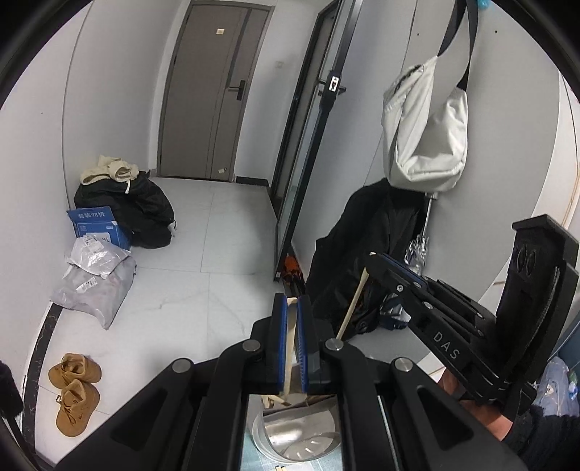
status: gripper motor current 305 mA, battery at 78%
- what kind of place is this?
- an entryway or hallway with a white tiled floor
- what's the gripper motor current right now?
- 305 mA
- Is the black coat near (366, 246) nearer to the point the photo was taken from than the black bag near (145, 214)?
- Yep
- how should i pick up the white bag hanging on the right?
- grab it by its dark strap and lift it up off whatever it's hanging from.
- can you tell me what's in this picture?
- a fisheye view of a hallway with a grey door, brown shoes and bags on the floor, a white bag and dark items hanging on the right, and a black gripper over a container holding wooden sticks.
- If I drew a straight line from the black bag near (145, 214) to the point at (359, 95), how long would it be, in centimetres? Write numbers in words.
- One hundred fifteen centimetres
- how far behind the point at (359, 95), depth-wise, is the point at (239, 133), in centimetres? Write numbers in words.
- One hundred thirty centimetres
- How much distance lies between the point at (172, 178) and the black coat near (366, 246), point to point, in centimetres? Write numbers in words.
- Two hundred twenty-five centimetres
